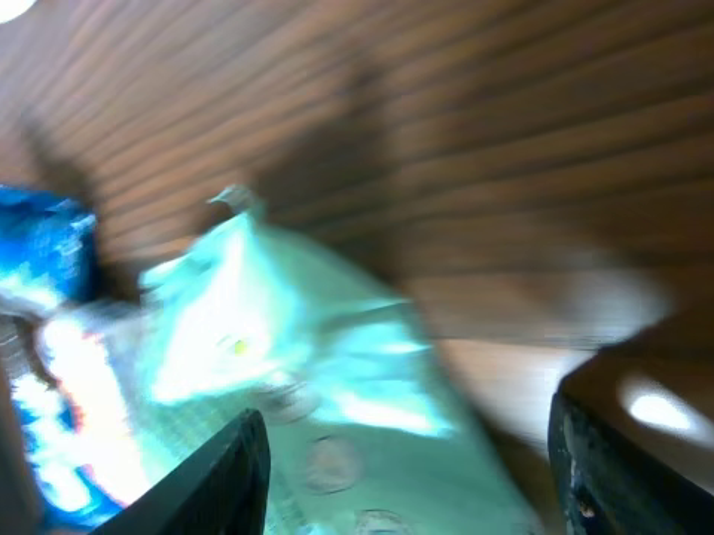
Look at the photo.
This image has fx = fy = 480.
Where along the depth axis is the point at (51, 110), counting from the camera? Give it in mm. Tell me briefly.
About 192 mm.
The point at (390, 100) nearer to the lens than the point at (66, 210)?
Yes.
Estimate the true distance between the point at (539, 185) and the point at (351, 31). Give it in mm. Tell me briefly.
About 48 mm, straight-line.
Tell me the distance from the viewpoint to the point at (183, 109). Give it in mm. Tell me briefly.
About 138 mm from the camera.
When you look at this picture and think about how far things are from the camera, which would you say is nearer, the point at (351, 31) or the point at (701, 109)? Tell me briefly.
The nearer one is the point at (701, 109).
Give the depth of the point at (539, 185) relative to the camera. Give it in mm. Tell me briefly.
81 mm, roughly.
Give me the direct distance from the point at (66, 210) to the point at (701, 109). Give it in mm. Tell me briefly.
About 200 mm, straight-line.
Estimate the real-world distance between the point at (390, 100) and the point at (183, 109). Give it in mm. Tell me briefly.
Looks like 71 mm.
